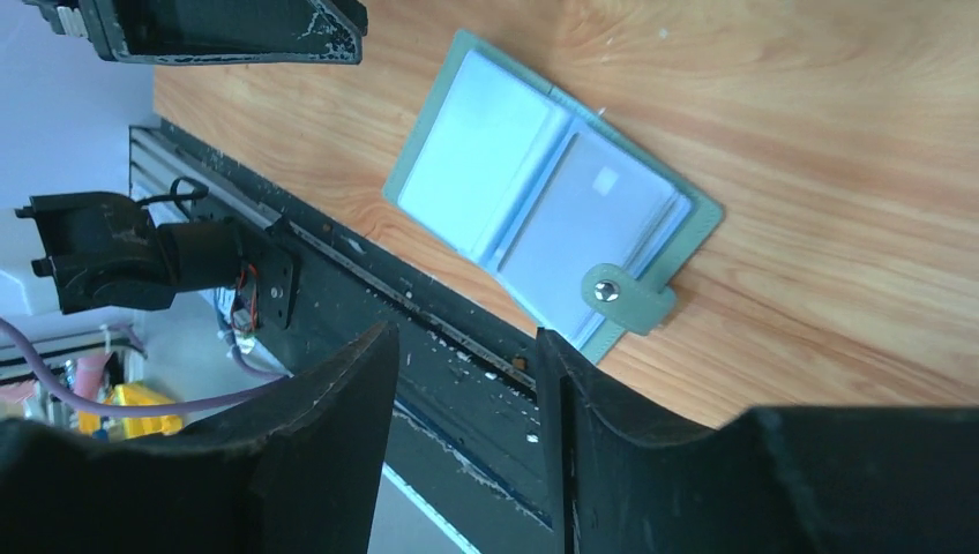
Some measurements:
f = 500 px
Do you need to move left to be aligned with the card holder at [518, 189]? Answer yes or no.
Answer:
No.
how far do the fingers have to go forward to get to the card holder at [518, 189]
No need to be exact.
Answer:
12 centimeters.
